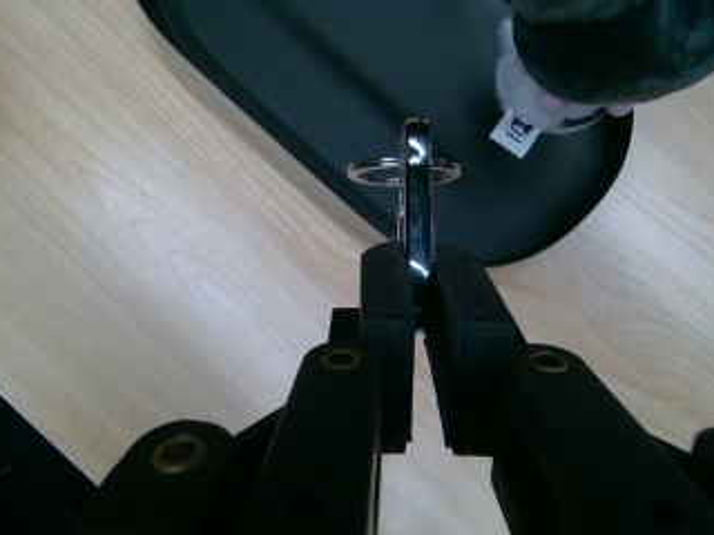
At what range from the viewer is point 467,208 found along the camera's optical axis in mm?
269

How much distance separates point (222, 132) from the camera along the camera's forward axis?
0.284m

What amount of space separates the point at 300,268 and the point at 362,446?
22.8cm

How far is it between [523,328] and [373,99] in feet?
0.506

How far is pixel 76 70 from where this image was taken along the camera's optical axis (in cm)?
29.2

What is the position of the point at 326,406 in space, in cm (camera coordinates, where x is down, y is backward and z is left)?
(1.8, -6.3, 0.4)

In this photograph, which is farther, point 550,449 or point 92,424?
point 92,424

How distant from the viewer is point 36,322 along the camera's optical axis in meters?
0.298

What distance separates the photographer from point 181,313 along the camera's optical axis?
0.289 meters

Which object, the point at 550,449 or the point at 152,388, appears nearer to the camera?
the point at 550,449

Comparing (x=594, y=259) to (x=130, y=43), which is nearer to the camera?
(x=594, y=259)

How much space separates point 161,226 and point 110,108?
77 millimetres

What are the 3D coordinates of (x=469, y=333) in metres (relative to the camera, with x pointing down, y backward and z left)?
(0.010, -0.076, -0.018)

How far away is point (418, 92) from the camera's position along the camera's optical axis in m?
0.269

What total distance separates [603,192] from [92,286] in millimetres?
297

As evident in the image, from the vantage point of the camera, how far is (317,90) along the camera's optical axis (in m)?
0.275

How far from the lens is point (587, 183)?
0.855 ft
